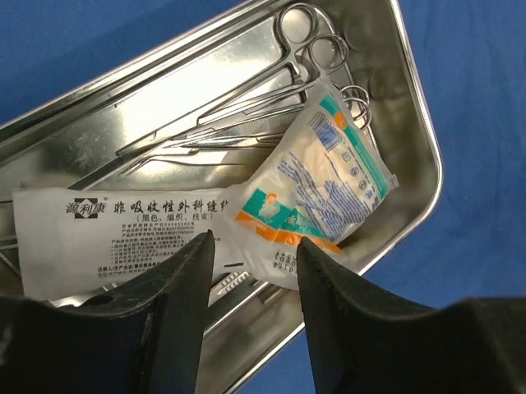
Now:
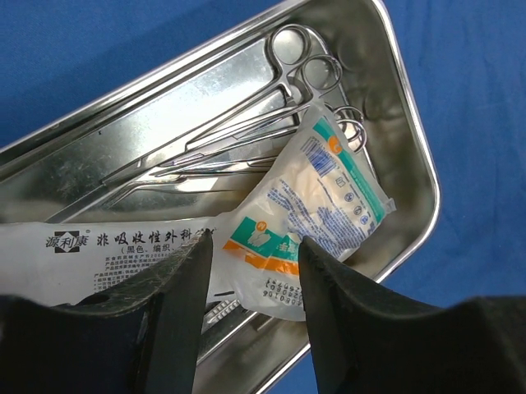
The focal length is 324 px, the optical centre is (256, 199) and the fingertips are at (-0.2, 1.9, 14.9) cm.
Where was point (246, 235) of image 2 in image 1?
[257, 207]
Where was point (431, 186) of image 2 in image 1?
[434, 164]
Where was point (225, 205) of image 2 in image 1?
[236, 177]
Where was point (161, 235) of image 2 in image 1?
[174, 204]
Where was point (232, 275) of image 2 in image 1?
[242, 246]
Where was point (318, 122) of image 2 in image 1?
[324, 98]
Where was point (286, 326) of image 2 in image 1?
[293, 297]
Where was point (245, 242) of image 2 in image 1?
[256, 214]
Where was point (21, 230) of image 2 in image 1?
[43, 195]
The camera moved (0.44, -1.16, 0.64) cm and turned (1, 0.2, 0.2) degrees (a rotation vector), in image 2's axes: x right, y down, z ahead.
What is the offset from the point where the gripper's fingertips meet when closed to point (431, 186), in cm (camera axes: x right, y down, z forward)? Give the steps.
Match in image 1: (434, 164)
Lens distortion: small
Without the rotation = (434, 164) rotated by (-1, -0.2, -0.2) degrees = (432, 169)
Shift in y = 169 − 186 = -17 px
Pixels from centre = 169 − 199 = -30 px
Depth = (focal length × move down − pixels from centre × move ahead) ÷ shift = (324 × (-1.16) − (-30) × 0.64) ÷ (-17) = (-375.84 − (-19.2)) ÷ (-17) = -356.64 ÷ (-17) = 21.0 cm
Right of the camera = (x − centre x) × depth ÷ focal length = (431 − 256) × 21.0 ÷ 324 = 11.3 cm
Down from the camera = (y − centre y) × depth ÷ focal length = (186 − 199) × 21.0 ÷ 324 = -0.8 cm
Offset = (right, down, depth) − fingertips = (11.3, -0.8, 21.0) − (-0.2, 1.9, 14.9) = (11.5, -2.7, 6.1) cm
If I closed now, would that point be between the fingertips? no
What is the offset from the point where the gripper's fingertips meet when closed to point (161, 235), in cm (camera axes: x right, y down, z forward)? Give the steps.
Match in image 1: (174, 204)
Lens distortion: small
Without the rotation = (174, 204) rotated by (-1, -0.2, -0.2) degrees = (173, 210)
Shift in y = 210 − 235 = -25 px
Pixels from centre = 210 − 199 = 11 px
Depth = (focal length × move down − pixels from centre × move ahead) ÷ shift = (324 × (-1.16) − 11 × 0.64) ÷ (-25) = (-375.84 − 7.04) ÷ (-25) = -382.88 ÷ (-25) = 15.3 cm
Right of the camera = (x − centre x) × depth ÷ focal length = (161 − 256) × 15.3 ÷ 324 = -4.5 cm
Down from the camera = (y − centre y) × depth ÷ focal length = (235 − 199) × 15.3 ÷ 324 = 1.7 cm
Offset = (right, down, depth) − fingertips = (-4.5, 1.7, 15.3) − (-0.2, 1.9, 14.9) = (-4.3, -0.2, 0.4) cm
If I closed now, would that point be between the fingertips? maybe
